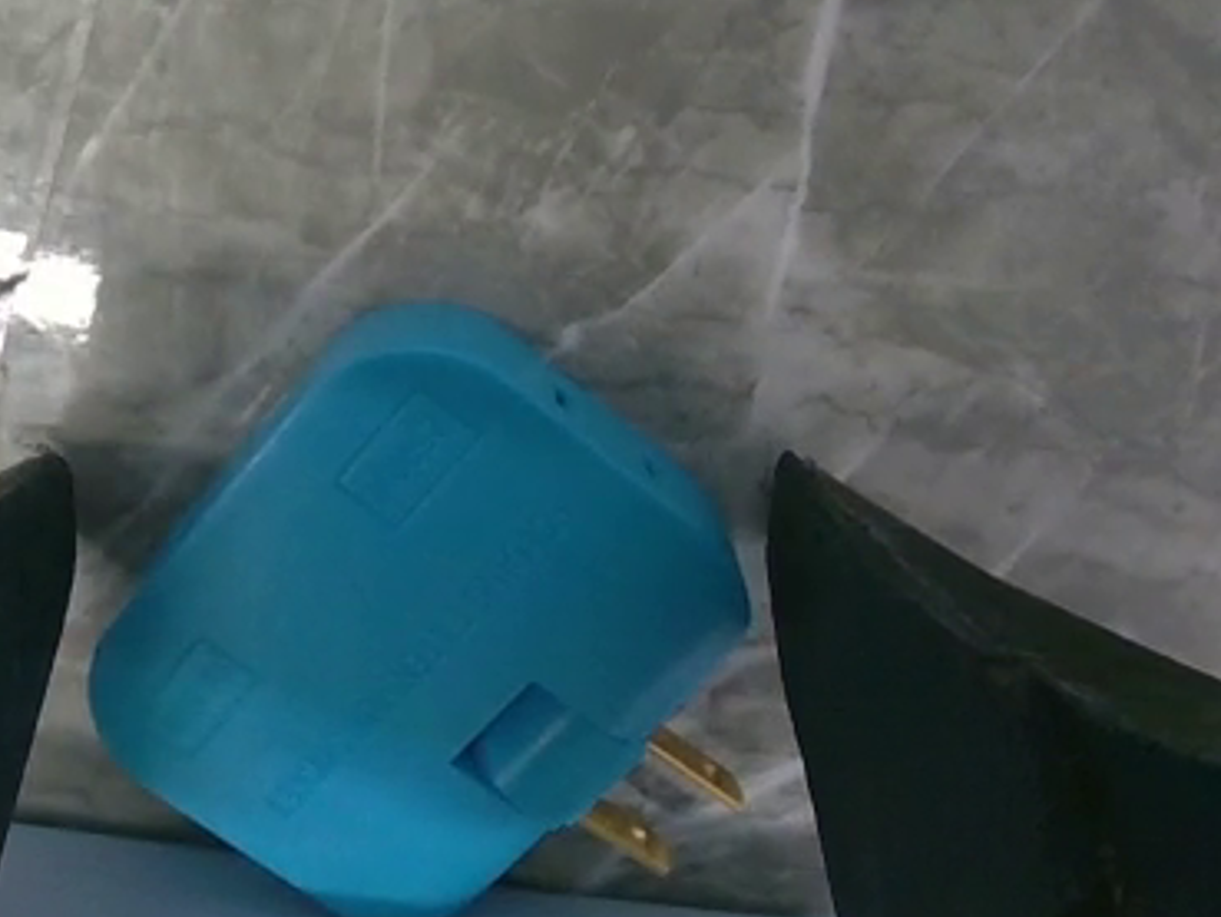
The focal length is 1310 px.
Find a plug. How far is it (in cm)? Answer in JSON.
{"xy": [438, 610], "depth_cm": 13.8}
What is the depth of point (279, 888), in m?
0.158
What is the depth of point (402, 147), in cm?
13.9
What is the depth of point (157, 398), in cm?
15.0
